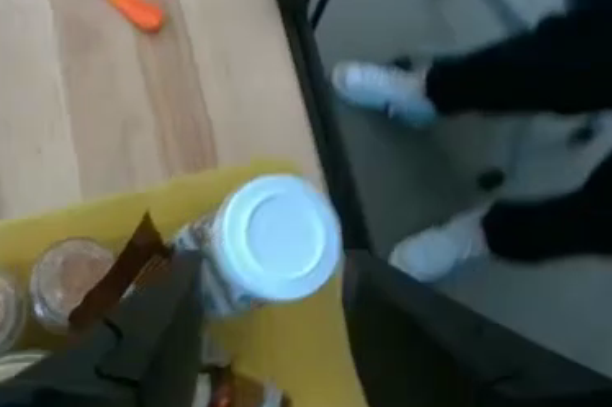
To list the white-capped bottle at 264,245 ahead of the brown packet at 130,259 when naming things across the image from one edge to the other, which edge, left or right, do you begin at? right
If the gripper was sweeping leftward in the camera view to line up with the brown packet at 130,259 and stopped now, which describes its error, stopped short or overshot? stopped short
